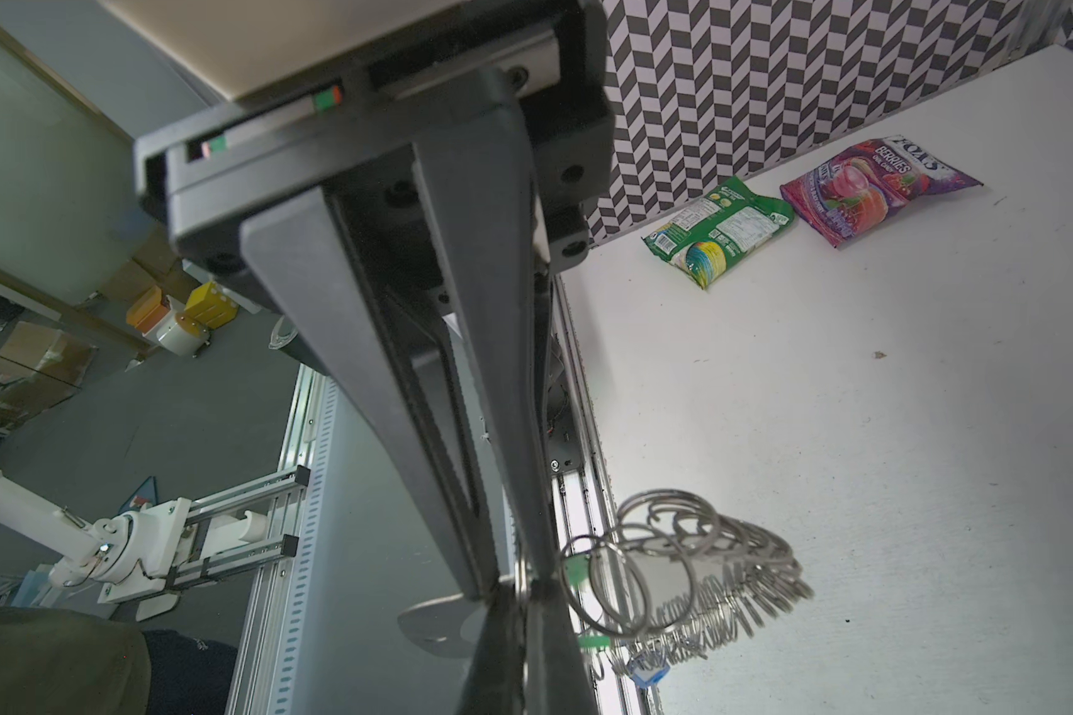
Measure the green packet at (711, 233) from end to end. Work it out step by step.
Real size ≈ 15.4 cm
Opposite edges: (671, 264), (761, 196)
Size in pixels = √((761 − 671)² + (264 − 196)²) = 113 px
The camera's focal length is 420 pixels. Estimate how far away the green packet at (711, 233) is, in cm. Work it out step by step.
Depth = focal length × real size ÷ size in pixels = 420 × 15.4 ÷ 113 = 57.2 cm
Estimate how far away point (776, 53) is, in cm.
53.3
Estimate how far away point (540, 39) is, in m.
0.090
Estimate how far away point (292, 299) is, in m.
0.082
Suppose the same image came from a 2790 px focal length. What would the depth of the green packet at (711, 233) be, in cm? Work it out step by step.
Depth = focal length × real size ÷ size in pixels = 2790 × 15.4 ÷ 113 = 380.2 cm
